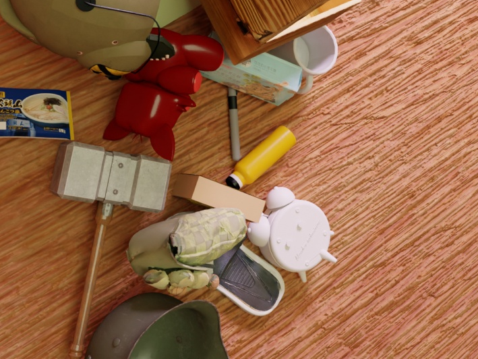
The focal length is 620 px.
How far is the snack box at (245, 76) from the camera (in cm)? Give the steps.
Opposite edges: (201, 71), (302, 76)
Physical size ≈ 17.0 cm
Apparent size = √((302 - 201)² + (76 - 71)²) = 101 px
Distance from the camera = focal length × physical size / apparent size = 620 × 17.0 / 101 = 104.4 cm
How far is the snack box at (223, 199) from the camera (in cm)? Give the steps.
Opposite edges: (173, 181), (263, 211)
Physical size ≈ 15.6 cm
Apparent size = √((263 - 173)² + (211 - 181)²) = 95 px
Distance from the camera = focal length × physical size / apparent size = 620 × 15.6 / 95 = 101.8 cm
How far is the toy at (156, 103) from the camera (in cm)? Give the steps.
Opposite edges: (213, 39), (155, 152)
Physical size ≈ 19.6 cm
Apparent size = √((213 - 155)² + (152 - 39)²) = 127 px
Distance from the camera = focal length × physical size / apparent size = 620 × 19.6 / 127 = 95.7 cm
